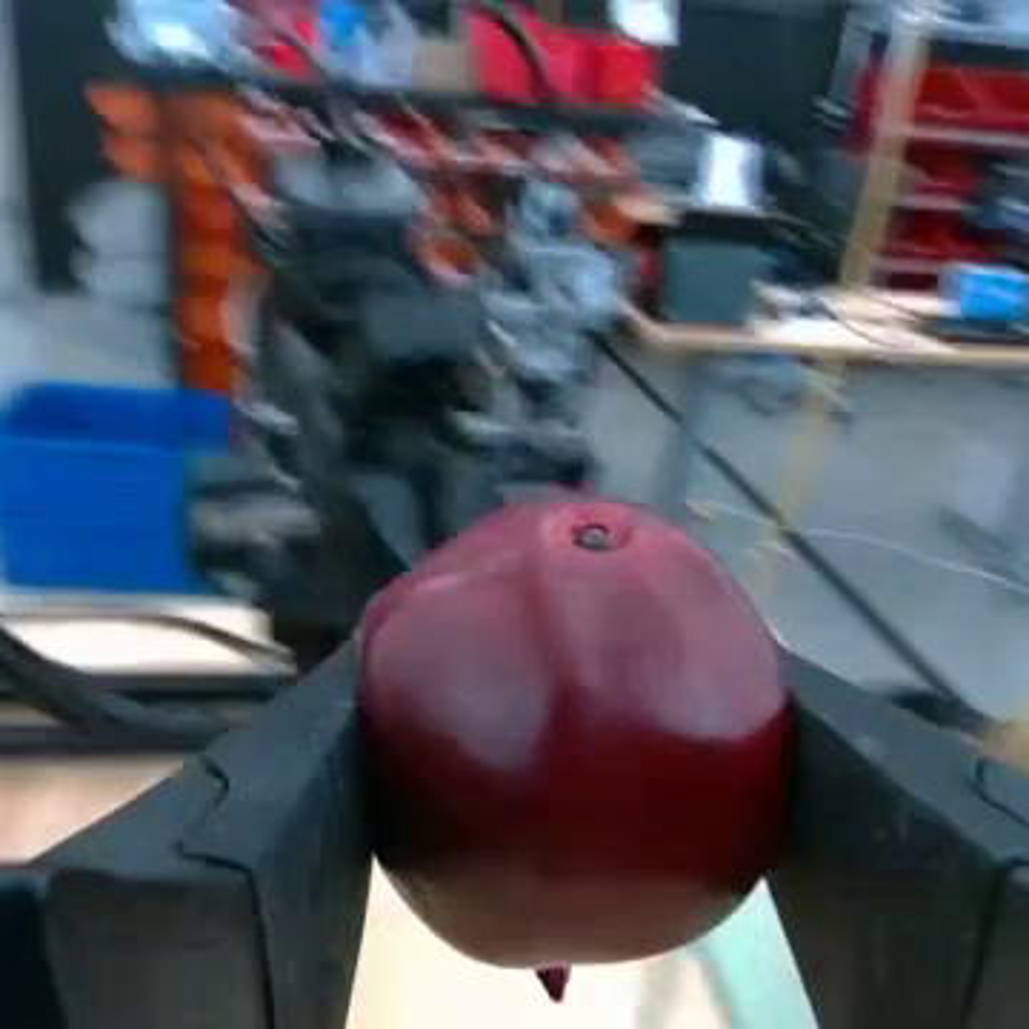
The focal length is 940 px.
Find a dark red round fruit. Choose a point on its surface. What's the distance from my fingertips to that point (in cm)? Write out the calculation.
Where the fingertips would meet: pixel (553, 681), depth ≈ 10.9 cm
Dark red round fruit: pixel (575, 727), depth ≈ 8.4 cm
Forward = object depth - fingertip depth = 8.4 - 10.9 = -2.5 cm
Right of the fingertips ≈ 0.0 cm
Down from the fingertips ≈ 0.0 cm
Distance = √(forward² + right² + down²) = √((-2.5)² + 0.0² + 0.0²) = 2.5 cm
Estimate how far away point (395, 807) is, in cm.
9.0
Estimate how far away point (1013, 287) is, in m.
2.65
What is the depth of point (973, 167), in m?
5.04
